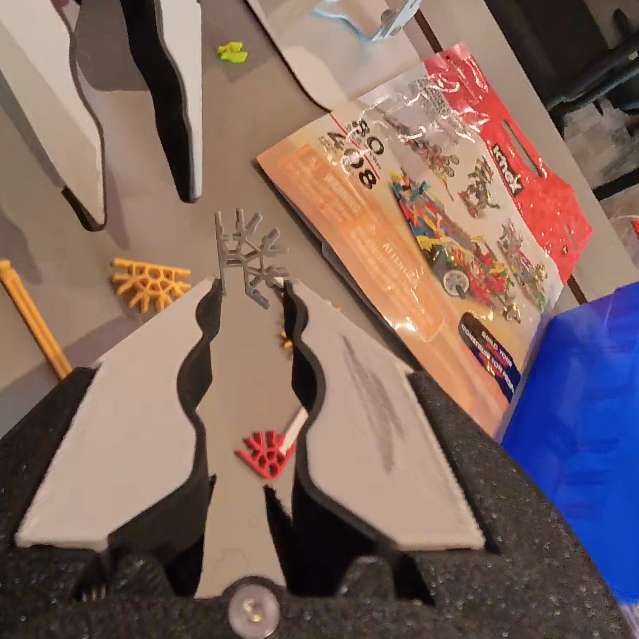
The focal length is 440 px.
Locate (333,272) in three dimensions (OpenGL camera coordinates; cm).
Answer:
(0.6, 3.0, -28.7)

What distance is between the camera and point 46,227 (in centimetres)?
18.4

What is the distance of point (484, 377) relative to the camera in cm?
31.8

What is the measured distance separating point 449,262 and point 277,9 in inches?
8.08

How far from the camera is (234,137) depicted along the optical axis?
0.880 ft

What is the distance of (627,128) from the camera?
3446 millimetres

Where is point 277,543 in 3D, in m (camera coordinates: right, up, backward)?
(-0.022, -0.108, -0.209)

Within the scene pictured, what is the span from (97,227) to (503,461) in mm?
124

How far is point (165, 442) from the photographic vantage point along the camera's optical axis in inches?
2.92

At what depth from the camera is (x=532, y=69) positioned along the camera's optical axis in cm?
128.7

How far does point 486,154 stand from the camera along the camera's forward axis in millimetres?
434

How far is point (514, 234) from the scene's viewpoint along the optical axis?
0.426 m

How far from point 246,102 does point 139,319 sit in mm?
167

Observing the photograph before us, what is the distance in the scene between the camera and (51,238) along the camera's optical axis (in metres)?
0.184

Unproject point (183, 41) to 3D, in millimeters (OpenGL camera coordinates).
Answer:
(-47, 93, -144)
